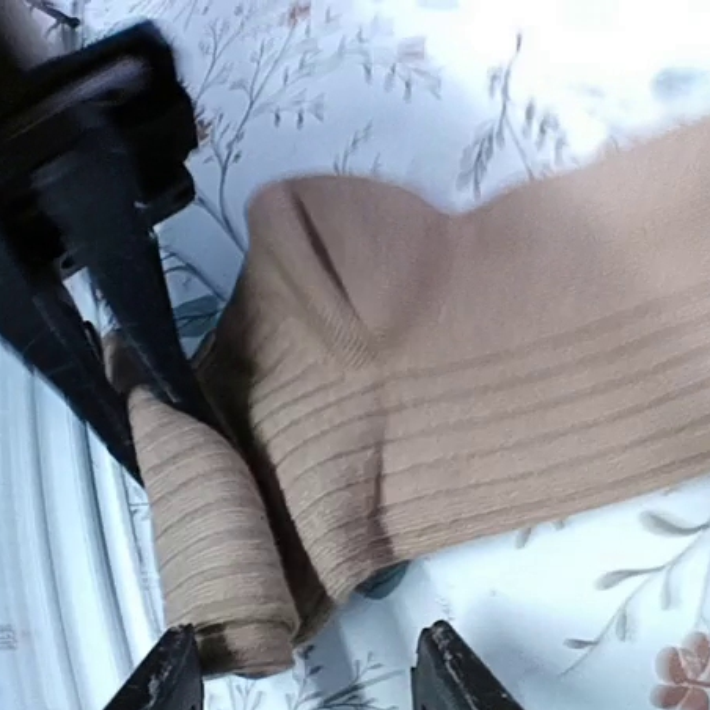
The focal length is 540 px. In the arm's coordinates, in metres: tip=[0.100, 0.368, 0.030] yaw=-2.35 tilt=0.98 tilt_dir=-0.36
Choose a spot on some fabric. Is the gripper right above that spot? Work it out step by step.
Fabric: at (569, 346)
Where the gripper would land: (365, 636)
Error right in the image ≈ 0.056 m
Error up in the image ≈ 0.059 m
Image right, in the arm's axes = (cos(yaw), sin(yaw)) = (cos(-2.35), sin(-2.35)) = (-0.703, -0.711)
Image up, in the arm's axes = (-sin(yaw), cos(yaw)) = (0.711, -0.703)
Move = error right × image right + error up × image up = 0.056 × (-0.703, -0.711) + 0.059 × (0.711, -0.703) = (0.003, -0.081) m
New position = tip + move = (0.100, 0.368) + (0.003, -0.081) = (0.103, 0.287) m
Length of the move = √(0.003² + (-0.081)²) = 0.081 m
Lined up (within 0.02 m)? 0.081 ≥ 0.02, so no
